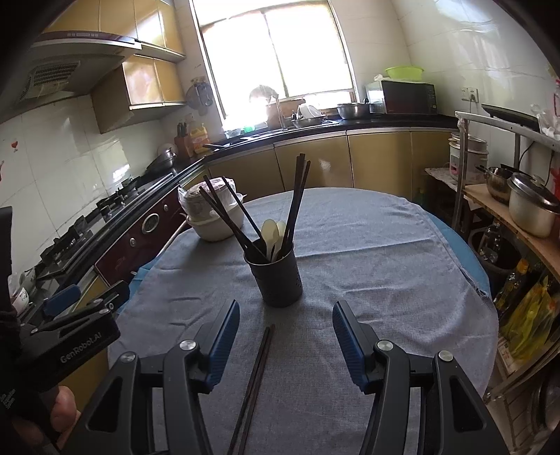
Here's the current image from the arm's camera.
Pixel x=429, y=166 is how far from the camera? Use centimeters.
113 cm

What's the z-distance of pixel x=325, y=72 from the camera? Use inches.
56 in

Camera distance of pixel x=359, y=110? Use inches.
52 in

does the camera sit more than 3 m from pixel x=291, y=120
no

